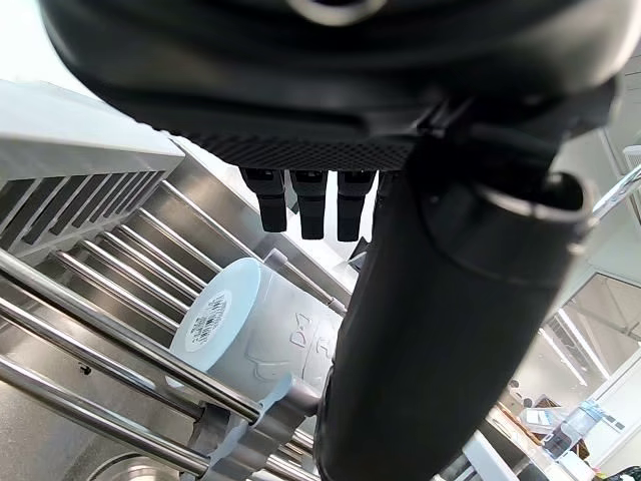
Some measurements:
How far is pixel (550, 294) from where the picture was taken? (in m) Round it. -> 0.05 m
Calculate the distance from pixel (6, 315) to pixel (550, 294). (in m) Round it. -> 0.16 m
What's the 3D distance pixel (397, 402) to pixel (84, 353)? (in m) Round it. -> 0.12 m
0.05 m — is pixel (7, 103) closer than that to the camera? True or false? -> False
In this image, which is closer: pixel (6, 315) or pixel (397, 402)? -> Pixel (397, 402)
